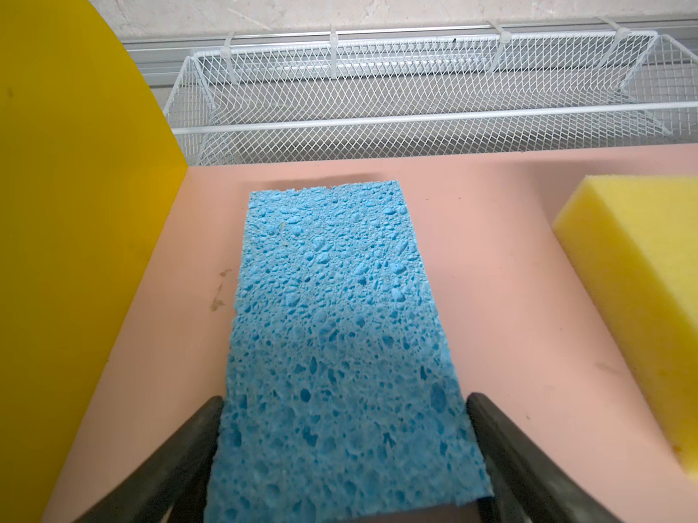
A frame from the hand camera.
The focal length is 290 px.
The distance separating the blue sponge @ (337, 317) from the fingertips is 3.0 centimetres.
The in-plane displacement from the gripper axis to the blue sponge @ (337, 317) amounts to 0.3 centimetres left and 2.3 centimetres up.
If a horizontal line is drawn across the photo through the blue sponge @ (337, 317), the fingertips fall below it.
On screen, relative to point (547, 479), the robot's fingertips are higher.
